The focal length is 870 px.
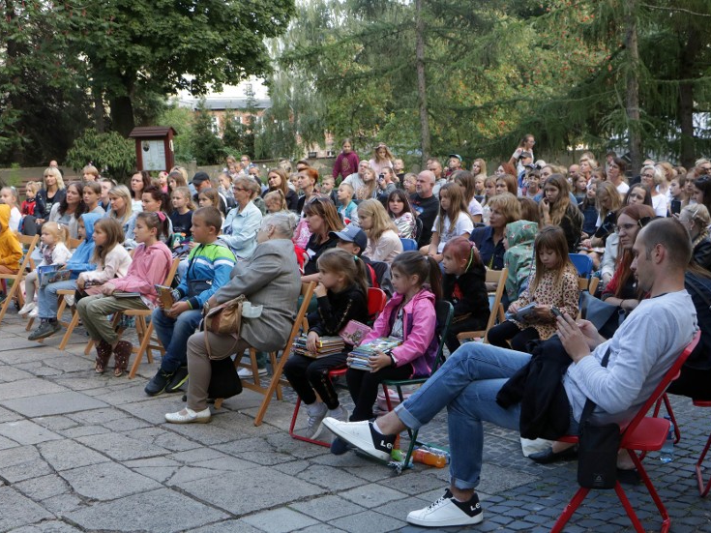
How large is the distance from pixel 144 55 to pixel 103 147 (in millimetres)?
2658

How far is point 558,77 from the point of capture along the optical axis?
29.2 metres

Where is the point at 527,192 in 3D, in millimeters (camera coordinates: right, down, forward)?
(2217, -959, 11143)

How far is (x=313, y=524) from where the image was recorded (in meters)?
4.23

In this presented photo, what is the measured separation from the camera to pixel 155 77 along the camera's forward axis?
24.5 m

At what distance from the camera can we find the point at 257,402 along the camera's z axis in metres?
6.65

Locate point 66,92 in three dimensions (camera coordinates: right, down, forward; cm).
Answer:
(-891, -537, 2676)

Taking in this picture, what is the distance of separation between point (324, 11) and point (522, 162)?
86.1ft

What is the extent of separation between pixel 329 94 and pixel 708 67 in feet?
32.3

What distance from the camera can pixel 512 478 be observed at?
15.9ft

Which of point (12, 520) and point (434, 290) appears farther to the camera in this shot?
point (434, 290)

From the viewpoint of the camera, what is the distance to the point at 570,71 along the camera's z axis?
893 inches

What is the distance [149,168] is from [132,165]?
6074mm

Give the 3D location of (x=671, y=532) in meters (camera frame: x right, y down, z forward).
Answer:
(1.46, 1.23, 3.99)

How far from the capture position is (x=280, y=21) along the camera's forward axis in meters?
25.5

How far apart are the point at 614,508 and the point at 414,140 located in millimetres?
24212

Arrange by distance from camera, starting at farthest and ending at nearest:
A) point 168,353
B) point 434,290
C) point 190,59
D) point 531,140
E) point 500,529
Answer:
point 190,59
point 531,140
point 168,353
point 434,290
point 500,529

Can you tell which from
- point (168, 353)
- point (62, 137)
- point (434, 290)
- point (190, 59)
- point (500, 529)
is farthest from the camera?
point (62, 137)

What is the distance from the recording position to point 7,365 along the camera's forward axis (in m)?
8.15

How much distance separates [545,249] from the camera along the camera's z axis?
18.8 ft

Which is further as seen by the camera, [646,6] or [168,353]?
[646,6]

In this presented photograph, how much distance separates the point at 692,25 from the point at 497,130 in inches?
307
